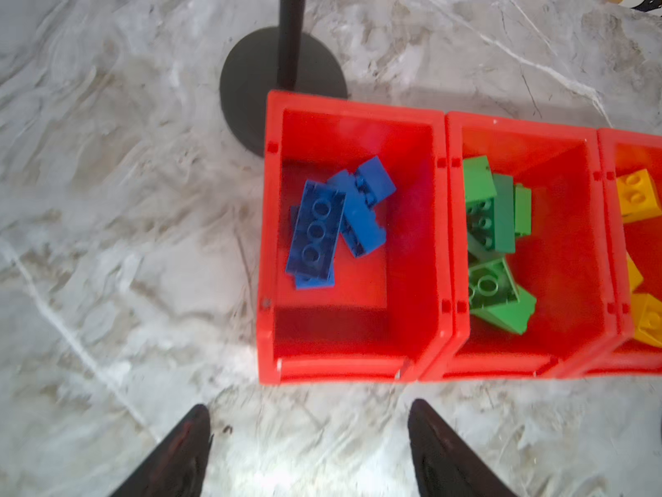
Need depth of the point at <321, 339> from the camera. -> That's 23.4 centimeters.
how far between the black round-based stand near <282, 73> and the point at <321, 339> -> roughly 20.3 centimeters
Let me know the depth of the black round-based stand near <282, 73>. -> Roughly 22.2 centimeters.
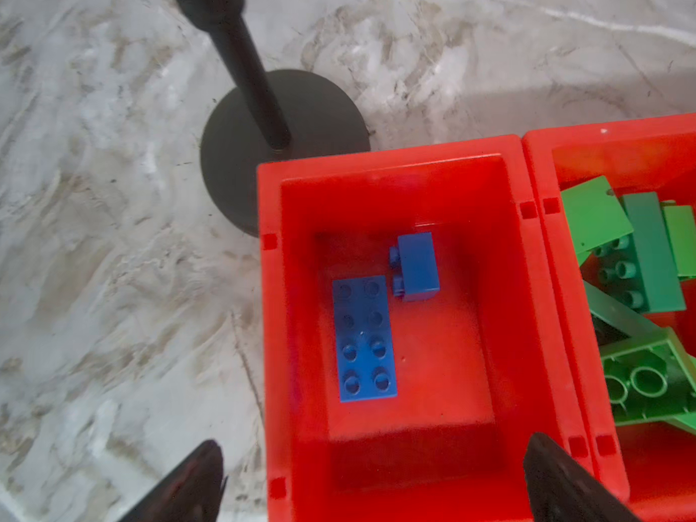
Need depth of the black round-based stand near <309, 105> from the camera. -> That's 23.1 centimeters.
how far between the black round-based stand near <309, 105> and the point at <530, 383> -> roughly 20.2 centimeters
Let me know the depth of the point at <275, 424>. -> Roughly 13.1 centimeters.
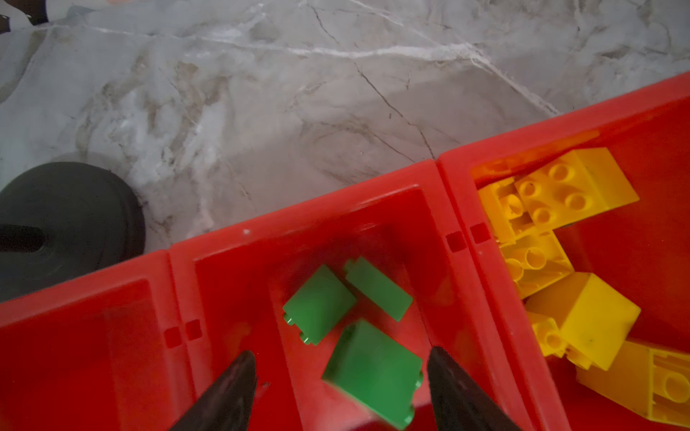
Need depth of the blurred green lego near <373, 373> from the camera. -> That's 12.3 centimeters.
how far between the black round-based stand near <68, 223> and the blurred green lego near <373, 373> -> roughly 22.5 centimeters
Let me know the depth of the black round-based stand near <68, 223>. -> Roughly 16.9 centimeters.
